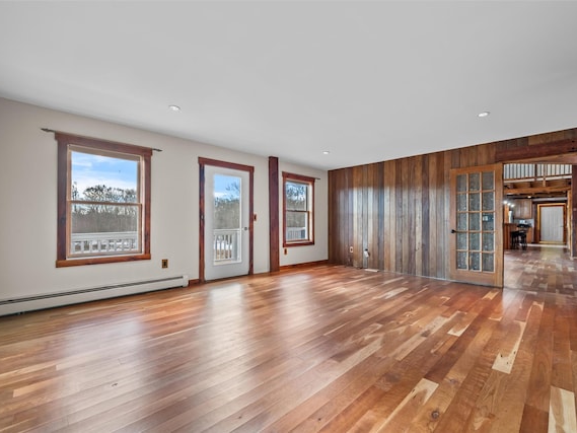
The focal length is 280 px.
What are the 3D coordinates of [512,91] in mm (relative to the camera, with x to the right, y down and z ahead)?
(2330, -1294, 2799)

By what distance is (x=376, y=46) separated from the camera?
2.10m

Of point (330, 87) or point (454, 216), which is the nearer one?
point (330, 87)

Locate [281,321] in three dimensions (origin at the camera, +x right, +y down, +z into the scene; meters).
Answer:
(-0.07, 1.11, 2.90)

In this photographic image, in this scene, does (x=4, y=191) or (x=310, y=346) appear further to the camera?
(x=4, y=191)

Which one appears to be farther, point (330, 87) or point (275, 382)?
point (330, 87)

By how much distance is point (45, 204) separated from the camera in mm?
3401

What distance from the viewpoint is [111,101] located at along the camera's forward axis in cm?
319

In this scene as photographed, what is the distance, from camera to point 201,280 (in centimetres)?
479

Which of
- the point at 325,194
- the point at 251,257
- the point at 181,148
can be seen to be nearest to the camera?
the point at 181,148

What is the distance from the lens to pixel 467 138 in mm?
4363

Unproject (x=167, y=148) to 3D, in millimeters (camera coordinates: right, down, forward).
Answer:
(-1911, -1079, 4444)

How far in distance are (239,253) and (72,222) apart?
262 centimetres

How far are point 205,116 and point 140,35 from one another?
60.8 inches

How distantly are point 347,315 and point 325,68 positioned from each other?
2.52m

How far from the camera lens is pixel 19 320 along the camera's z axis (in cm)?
300

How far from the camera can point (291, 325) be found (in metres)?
2.81

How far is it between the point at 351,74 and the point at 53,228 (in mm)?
3854

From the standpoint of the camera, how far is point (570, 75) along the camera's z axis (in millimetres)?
2497

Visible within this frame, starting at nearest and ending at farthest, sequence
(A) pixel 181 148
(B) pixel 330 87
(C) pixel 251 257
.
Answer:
(B) pixel 330 87, (A) pixel 181 148, (C) pixel 251 257

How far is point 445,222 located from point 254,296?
3.76 metres

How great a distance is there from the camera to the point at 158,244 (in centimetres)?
432

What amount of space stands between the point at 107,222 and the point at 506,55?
191 inches
